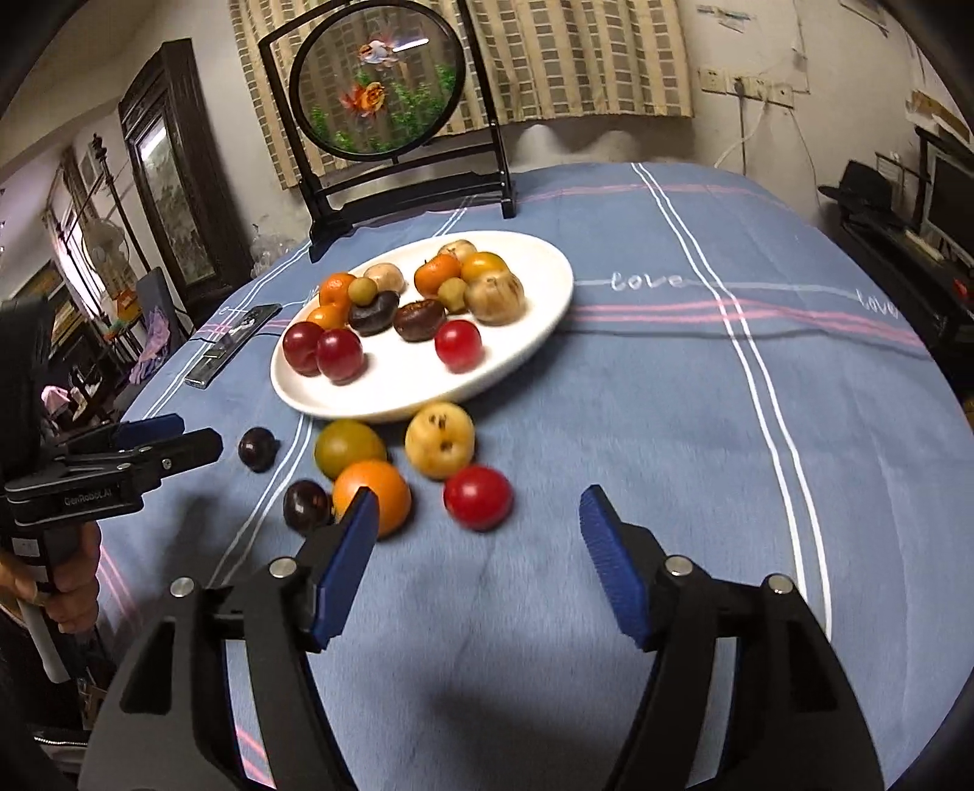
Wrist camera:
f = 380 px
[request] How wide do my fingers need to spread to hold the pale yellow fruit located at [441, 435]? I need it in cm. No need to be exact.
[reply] About 4 cm
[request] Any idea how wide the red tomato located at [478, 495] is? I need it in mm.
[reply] About 29 mm
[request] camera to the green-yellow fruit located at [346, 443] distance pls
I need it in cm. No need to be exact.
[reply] About 19 cm
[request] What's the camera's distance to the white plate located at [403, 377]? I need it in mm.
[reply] About 262 mm
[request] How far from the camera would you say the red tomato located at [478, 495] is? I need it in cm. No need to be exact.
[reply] About 16 cm
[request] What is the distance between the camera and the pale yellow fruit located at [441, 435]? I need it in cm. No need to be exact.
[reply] About 18 cm
